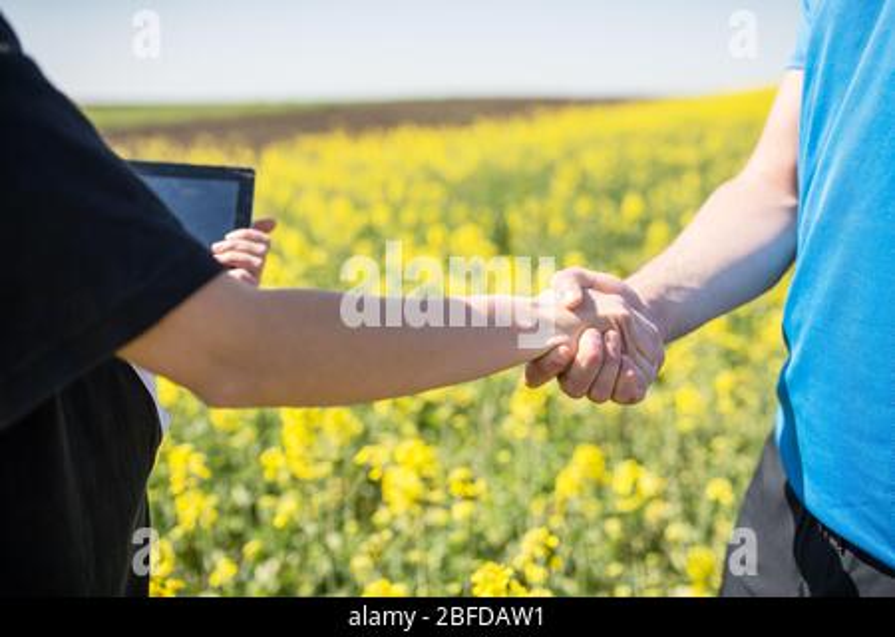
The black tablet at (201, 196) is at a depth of 1.5 meters.
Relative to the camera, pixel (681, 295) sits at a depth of 1.7 meters.
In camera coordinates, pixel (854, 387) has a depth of 1.4 meters.
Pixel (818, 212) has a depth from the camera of 1.5 meters.
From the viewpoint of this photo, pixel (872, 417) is 1.4 meters away.
